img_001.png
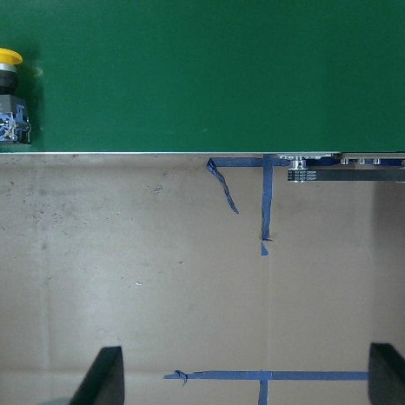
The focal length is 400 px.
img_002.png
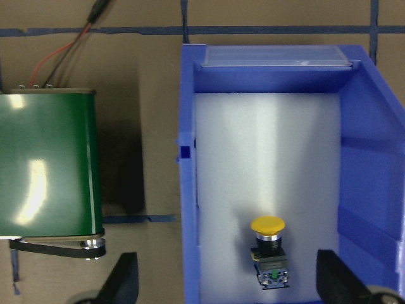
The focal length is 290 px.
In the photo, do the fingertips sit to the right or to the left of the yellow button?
Left.
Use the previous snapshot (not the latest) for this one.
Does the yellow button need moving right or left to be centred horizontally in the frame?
Right.
